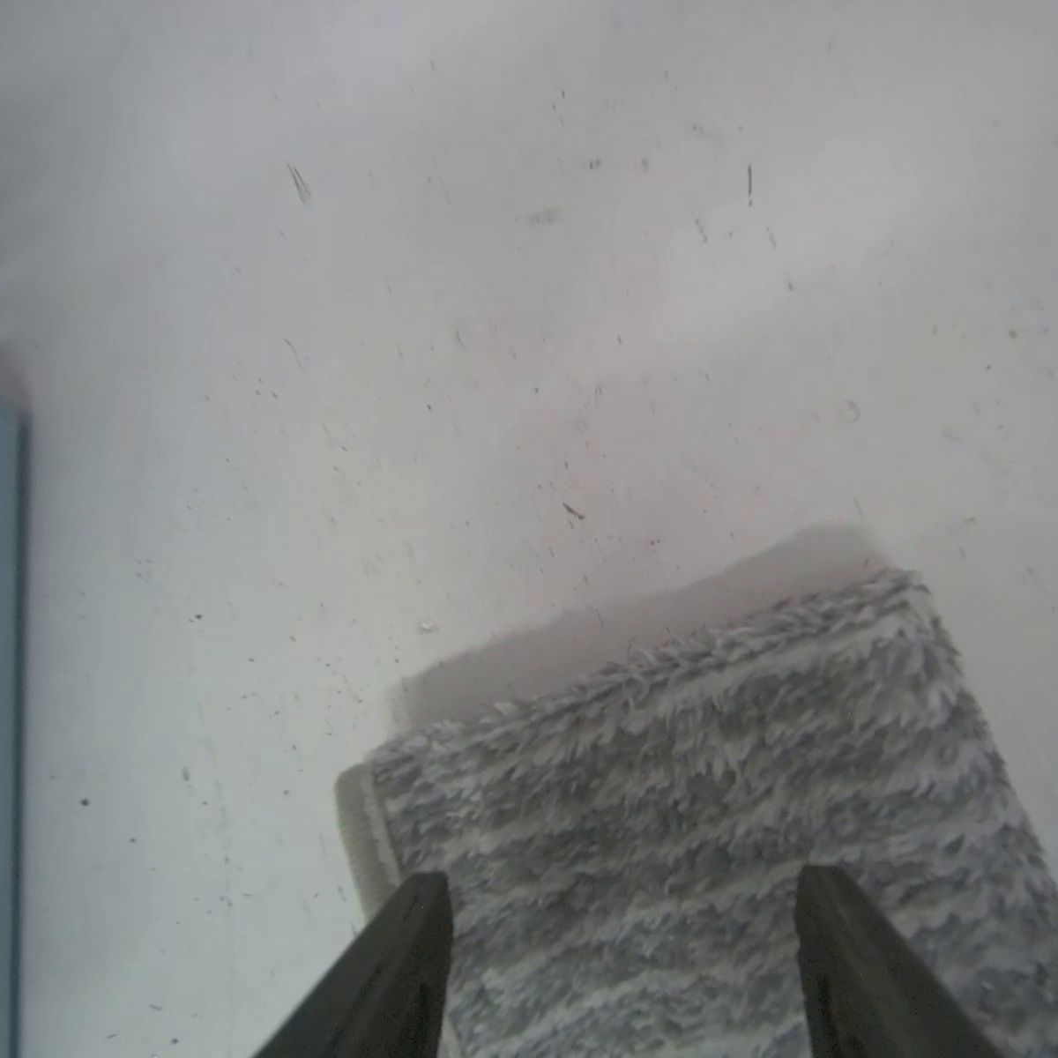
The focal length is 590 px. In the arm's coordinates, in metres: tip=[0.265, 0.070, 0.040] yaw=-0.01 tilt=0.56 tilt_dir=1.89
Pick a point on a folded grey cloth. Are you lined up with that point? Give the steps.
Folded grey cloth: at (704, 780)
Going straight down, the gripper lands at: (596, 824)
Offset right in the image ≈ 0.021 m
Offset up in the image ≈ 0.009 m
Image right, in the arm's axes = (cos(yaw), sin(yaw)) = (cos(-0.01), sin(-0.01)) = (1.000, -0.010)
Image up, in the arm's axes = (-sin(yaw), cos(yaw)) = (0.010, 1.000)
Move = offset right × image right + offset up × image up = 0.021 × (1.000, -0.010) + 0.009 × (0.010, 1.000) = (0.021, 0.009) m
New position = tip + move = (0.265, 0.070) + (0.021, 0.009) = (0.286, 0.079) m
Length of the move = √(0.021² + 0.009²) = 0.023 m
Lined up (within 0.02 m)? 0.023 ≥ 0.02, so no
